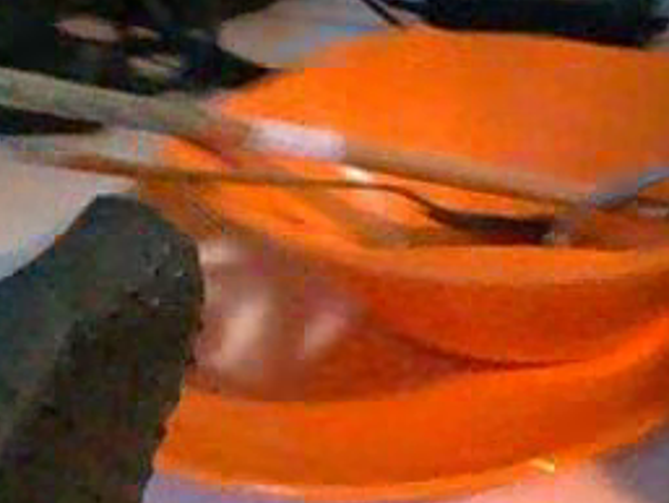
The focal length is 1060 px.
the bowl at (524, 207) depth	305 millimeters.
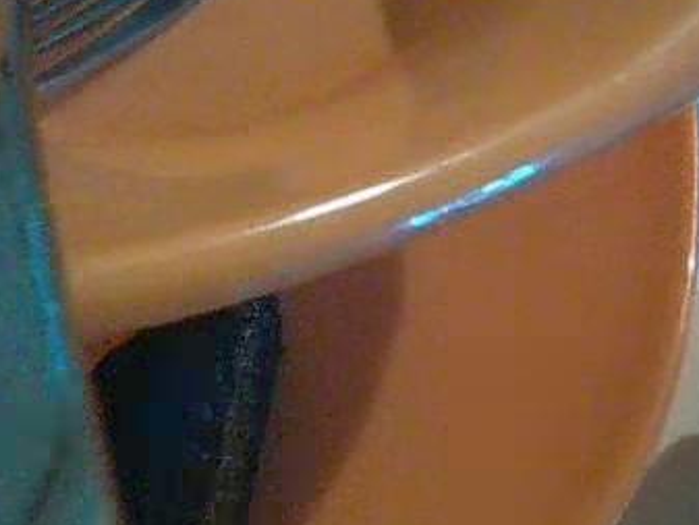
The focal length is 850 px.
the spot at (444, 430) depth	88 millimeters.
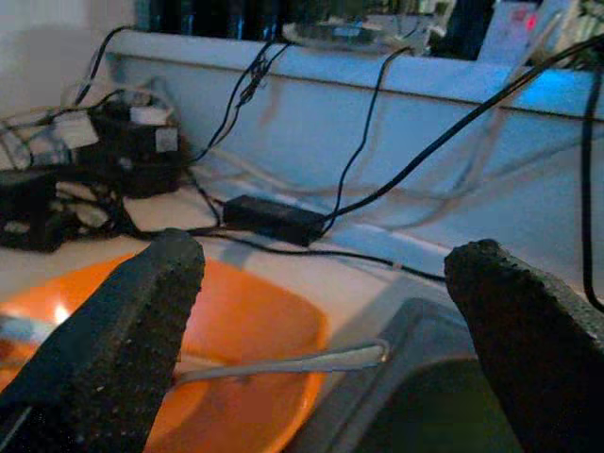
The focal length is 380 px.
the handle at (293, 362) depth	198 millimeters.
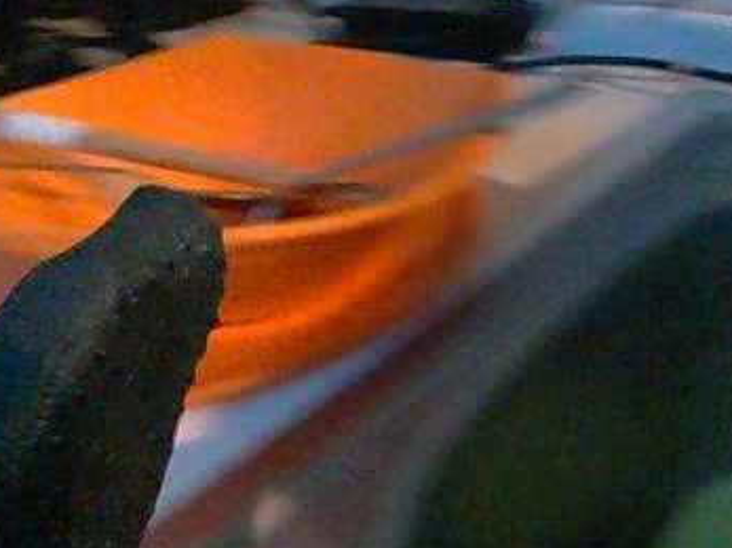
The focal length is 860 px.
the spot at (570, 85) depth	478 millimeters.
